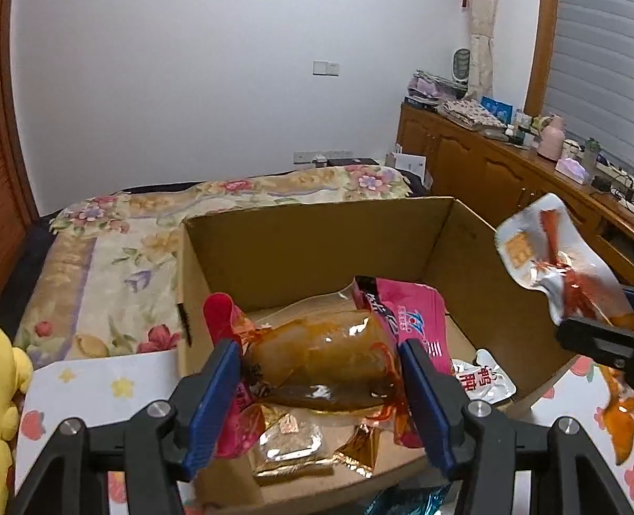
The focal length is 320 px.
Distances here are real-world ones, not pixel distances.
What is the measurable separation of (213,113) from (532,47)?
75.94 inches

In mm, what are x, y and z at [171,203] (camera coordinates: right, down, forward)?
(-525, -198, 1076)

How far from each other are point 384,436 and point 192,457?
21.5 cm

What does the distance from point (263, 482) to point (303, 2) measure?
2.027 metres

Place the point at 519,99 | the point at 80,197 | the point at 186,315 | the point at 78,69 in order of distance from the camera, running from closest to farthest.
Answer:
1. the point at 186,315
2. the point at 78,69
3. the point at 519,99
4. the point at 80,197

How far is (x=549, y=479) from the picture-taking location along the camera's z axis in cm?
4.9

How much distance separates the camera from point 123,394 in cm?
24.4

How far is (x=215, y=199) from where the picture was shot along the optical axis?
1.103 metres

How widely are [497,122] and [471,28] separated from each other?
0.678 m

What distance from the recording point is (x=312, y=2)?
56.32 inches

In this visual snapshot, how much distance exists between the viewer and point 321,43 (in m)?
1.609

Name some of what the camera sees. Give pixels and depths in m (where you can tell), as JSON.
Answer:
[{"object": "pink-and-clear packet", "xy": [324, 360]}, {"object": "bed", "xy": [124, 250], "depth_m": 0.828}, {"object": "open cardboard box", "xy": [314, 239], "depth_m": 0.322}]

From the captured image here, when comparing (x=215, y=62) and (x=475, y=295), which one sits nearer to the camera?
(x=475, y=295)

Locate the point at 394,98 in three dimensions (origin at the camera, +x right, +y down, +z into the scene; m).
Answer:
(0.521, -1.090, 1.972)

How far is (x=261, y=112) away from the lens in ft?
5.802

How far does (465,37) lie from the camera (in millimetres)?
1706

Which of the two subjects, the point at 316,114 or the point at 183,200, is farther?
the point at 316,114

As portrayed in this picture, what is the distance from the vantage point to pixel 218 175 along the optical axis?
1912 millimetres
